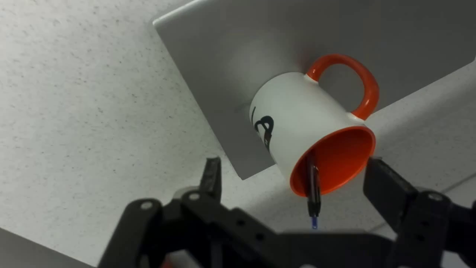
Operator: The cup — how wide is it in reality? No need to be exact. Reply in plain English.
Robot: 11 cm, roughly.
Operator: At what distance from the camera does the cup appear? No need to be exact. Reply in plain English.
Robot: I'd estimate 23 cm.
